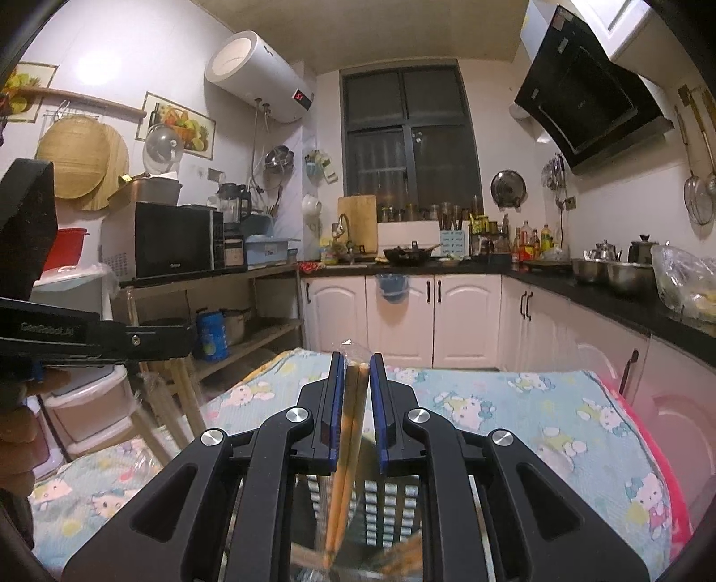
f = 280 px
- How far away does the slotted steel utensil holder seen at (384,506) sit from the point where this was shot, in mm? Answer in JSON.
- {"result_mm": 155}
- Tell me how far into the scene the holder stand white kitchen cabinets seen at (402,313) sits, measured from the camera. Use mm. Answer in JSON.
- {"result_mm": 1606}
- distance the holder stand white kitchen cabinets seen at (402,313) and the slotted steel utensil holder seen at (384,506)
Use mm. Answer in JSON.
- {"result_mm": 1475}
